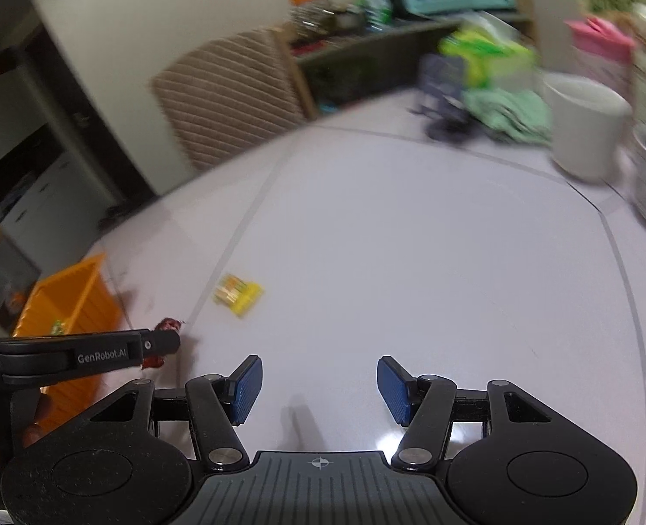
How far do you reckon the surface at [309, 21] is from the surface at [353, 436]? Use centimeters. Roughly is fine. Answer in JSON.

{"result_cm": 110}

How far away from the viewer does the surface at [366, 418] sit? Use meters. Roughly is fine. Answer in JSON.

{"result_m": 0.18}

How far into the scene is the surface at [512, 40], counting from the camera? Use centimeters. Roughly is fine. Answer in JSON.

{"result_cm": 31}

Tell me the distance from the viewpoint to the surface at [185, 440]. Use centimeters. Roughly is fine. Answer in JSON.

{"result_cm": 19}

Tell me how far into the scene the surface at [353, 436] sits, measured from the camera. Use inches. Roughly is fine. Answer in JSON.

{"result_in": 7}

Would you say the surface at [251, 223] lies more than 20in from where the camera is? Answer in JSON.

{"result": false}

